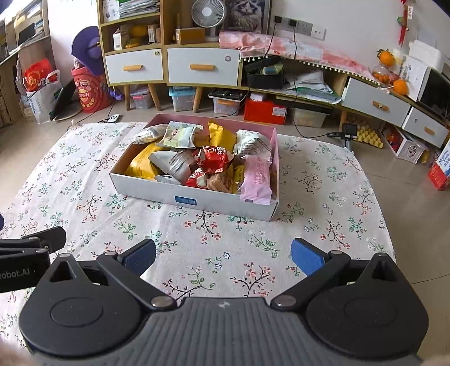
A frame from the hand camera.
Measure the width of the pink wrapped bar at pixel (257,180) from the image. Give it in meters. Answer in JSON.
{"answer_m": 0.035}
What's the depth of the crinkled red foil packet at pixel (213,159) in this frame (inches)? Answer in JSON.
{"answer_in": 11.3}
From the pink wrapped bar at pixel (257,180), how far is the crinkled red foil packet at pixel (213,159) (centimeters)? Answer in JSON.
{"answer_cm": 6.7}
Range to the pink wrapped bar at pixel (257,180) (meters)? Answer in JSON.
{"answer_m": 0.271}
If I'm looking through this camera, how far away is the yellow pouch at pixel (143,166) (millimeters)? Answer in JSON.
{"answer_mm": 304}
